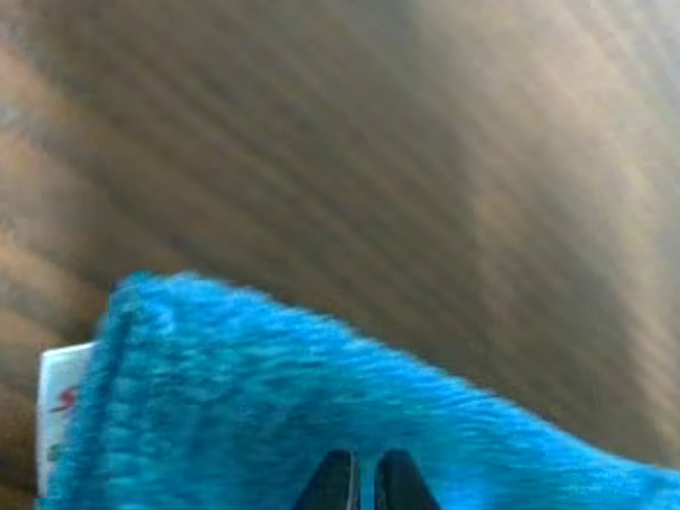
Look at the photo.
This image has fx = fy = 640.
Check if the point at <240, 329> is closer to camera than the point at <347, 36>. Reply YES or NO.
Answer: YES
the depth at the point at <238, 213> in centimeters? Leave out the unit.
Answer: 11.2
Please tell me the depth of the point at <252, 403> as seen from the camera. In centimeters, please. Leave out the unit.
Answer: 10.4
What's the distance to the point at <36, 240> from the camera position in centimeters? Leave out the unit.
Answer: 9.4
